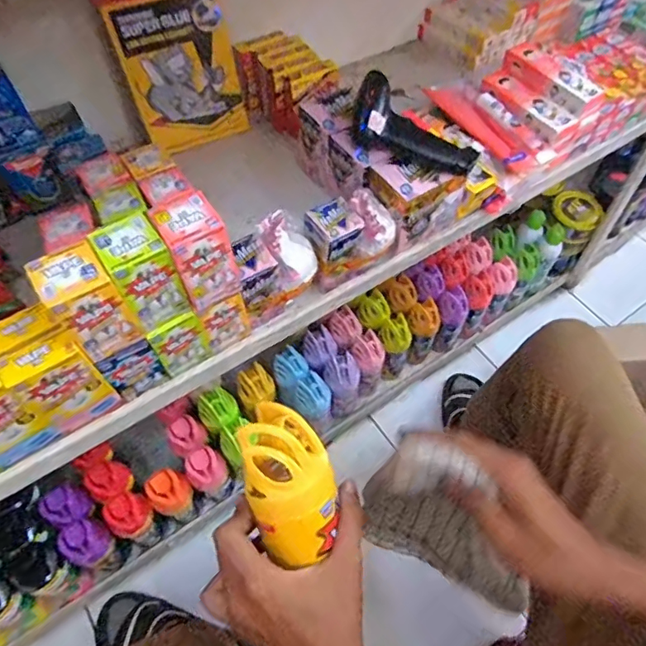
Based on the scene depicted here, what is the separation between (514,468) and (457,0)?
0.87 m

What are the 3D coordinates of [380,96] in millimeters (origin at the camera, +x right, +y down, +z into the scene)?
(69, -269, 592)

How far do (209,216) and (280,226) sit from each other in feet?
0.41

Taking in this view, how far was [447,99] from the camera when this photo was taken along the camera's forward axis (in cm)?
71.8

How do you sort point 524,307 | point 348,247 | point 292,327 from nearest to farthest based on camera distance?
point 348,247
point 292,327
point 524,307

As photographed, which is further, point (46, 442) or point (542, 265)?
point (542, 265)

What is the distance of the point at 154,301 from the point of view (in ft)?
1.54

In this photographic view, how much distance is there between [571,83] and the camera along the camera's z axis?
65.1 centimetres

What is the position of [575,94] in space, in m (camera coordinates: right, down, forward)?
(0.336, -0.304, 0.649)

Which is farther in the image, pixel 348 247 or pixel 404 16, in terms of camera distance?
pixel 404 16

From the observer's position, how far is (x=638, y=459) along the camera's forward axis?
502 millimetres

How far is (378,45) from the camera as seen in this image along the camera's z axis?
176.6cm

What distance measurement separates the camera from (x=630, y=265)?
50.93 inches

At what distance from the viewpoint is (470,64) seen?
0.88 m

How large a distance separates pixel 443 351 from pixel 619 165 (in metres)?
0.63

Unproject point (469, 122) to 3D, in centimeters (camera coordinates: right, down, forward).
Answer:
(20.8, -28.5, 70.1)

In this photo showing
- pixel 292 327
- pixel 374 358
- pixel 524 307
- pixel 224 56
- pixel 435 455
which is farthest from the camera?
pixel 524 307

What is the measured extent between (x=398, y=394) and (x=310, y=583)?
2.370 feet

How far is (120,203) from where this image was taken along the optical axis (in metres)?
0.58

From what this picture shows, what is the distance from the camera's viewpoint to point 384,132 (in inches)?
22.74

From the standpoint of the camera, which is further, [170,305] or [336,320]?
[336,320]

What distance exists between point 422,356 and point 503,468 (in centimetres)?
69.4
